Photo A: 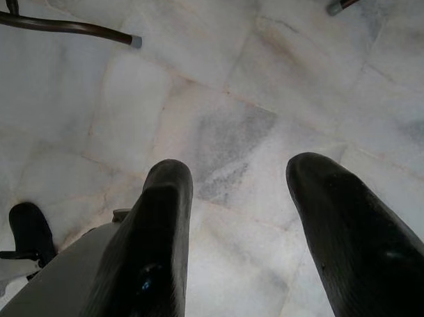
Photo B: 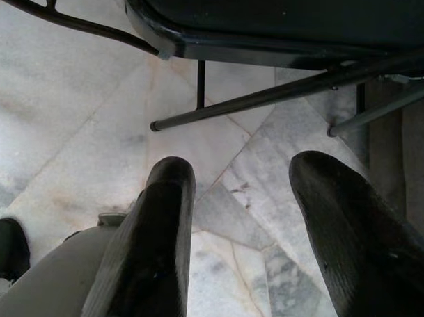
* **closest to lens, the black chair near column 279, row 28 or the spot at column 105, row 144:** The black chair near column 279, row 28.
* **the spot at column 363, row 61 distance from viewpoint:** 28 centimeters.
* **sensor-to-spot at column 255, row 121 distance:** 69 centimeters.
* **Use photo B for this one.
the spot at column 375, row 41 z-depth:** 28 centimeters.
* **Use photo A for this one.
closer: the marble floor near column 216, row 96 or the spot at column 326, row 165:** The spot at column 326, row 165.
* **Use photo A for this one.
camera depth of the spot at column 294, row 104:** 65 centimeters.
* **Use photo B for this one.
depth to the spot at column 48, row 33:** 62 centimeters.
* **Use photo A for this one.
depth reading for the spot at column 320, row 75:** 65 centimeters.
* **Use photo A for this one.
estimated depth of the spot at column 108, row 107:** 63 centimeters.
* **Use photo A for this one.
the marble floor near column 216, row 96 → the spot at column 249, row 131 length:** 11 centimeters.
